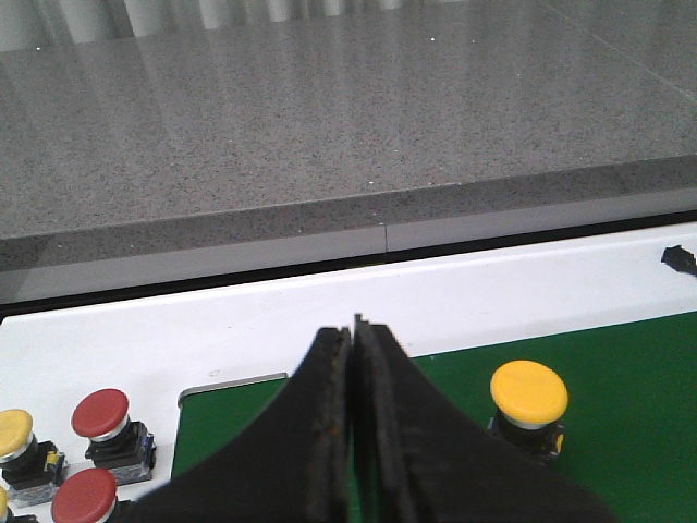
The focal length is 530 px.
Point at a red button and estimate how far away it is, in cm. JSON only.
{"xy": [85, 498], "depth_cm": 32.2}
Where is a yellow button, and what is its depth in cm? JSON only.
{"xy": [528, 391], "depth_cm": 27.9}
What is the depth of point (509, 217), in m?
0.568
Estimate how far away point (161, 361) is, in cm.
49.8
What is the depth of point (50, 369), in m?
0.500
